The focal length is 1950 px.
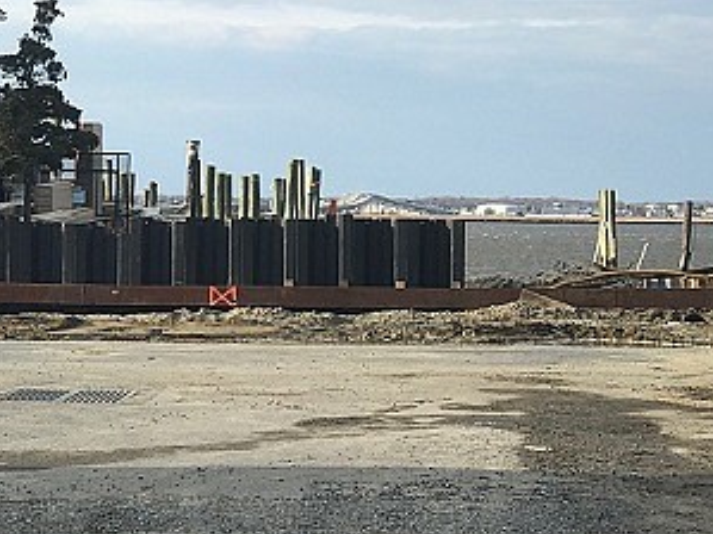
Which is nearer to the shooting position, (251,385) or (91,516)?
(91,516)

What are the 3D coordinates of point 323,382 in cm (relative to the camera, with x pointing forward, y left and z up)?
(1898, 32, -113)

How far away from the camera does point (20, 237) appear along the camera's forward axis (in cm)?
3337

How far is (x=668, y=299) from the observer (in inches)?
1134

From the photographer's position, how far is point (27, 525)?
10.7 meters

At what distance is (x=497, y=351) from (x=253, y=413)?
7.47 m

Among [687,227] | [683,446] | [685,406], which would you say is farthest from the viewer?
[687,227]

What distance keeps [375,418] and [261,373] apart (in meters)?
4.13

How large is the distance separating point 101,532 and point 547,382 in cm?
939

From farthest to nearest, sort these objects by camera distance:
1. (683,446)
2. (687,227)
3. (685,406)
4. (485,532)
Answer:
(687,227) → (685,406) → (683,446) → (485,532)

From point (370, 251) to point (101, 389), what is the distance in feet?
50.2

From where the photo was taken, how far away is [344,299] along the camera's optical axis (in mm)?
30149

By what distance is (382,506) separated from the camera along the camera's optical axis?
11.3 meters

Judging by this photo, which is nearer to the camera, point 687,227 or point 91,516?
point 91,516

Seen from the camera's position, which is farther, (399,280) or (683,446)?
(399,280)

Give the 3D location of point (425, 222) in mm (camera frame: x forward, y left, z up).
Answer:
(32354, -1146, 728)

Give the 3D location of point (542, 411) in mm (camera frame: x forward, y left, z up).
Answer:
(16556, -1583, -1228)

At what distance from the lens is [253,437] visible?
573 inches

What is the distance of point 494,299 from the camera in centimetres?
3031

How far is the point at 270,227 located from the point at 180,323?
15.0ft

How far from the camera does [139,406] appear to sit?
1666 cm

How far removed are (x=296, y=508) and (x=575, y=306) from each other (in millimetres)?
18976

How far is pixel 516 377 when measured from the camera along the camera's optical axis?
19703mm
